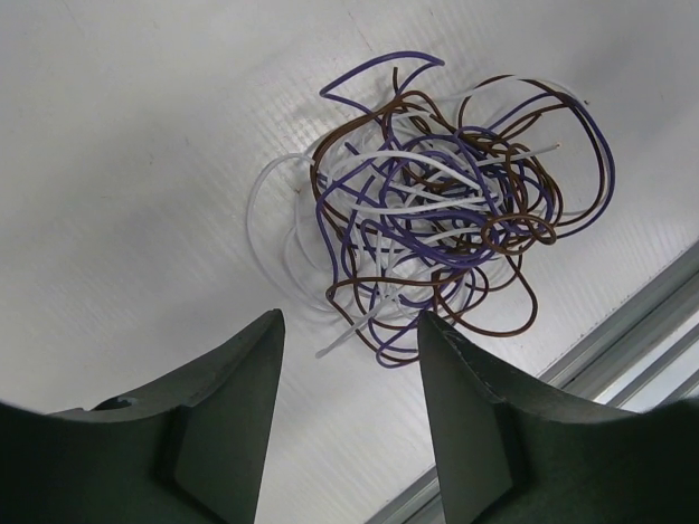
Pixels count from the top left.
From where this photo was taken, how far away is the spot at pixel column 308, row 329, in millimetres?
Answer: about 213 mm
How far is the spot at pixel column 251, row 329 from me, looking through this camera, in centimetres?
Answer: about 12.3 cm
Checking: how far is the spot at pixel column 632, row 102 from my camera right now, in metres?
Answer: about 0.231 m
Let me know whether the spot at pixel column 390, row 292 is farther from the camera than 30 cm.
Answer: no
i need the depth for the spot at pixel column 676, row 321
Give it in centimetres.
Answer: about 27.1 cm
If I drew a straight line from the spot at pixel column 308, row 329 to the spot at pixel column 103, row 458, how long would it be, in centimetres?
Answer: about 16.6 cm
